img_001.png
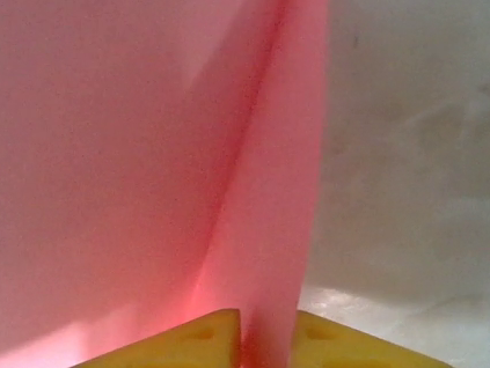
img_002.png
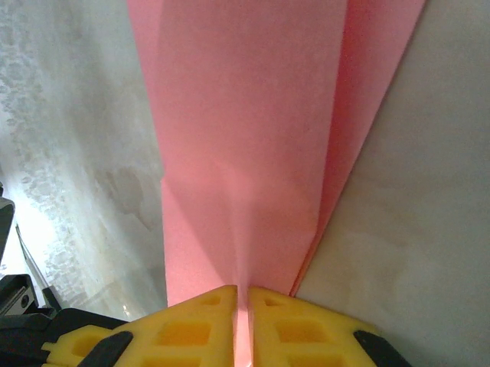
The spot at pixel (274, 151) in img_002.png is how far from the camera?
7.4 cm
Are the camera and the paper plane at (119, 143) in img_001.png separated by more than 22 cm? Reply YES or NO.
NO
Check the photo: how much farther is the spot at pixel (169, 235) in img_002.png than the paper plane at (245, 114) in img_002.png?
4.1 cm
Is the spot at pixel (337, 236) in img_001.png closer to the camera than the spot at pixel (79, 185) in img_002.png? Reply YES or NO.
YES
